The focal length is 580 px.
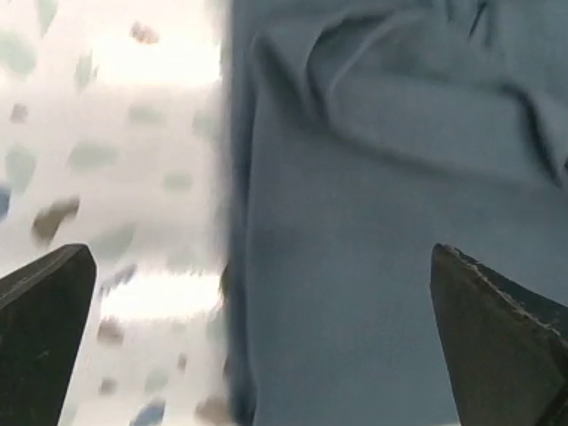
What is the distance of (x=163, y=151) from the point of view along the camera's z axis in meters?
0.225

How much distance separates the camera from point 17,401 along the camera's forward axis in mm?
110

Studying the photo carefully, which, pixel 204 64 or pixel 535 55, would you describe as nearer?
pixel 204 64

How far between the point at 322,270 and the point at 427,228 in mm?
51

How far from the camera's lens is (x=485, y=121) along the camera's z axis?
0.818 ft

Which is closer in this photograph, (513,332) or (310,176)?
(513,332)

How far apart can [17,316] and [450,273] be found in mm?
90

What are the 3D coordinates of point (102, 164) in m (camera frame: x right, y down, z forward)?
(-0.068, -0.018, 0.218)

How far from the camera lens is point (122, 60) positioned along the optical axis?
21.4cm

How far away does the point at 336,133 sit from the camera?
0.744ft

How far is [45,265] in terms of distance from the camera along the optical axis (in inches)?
5.00

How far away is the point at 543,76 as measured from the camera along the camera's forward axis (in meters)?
0.276

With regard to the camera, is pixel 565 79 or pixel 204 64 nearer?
pixel 204 64

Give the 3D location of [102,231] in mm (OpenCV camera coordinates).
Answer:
(-69, 7, 223)

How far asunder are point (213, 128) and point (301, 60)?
45 mm

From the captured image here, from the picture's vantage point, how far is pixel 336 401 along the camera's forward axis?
0.240m

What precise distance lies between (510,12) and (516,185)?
8.2 centimetres
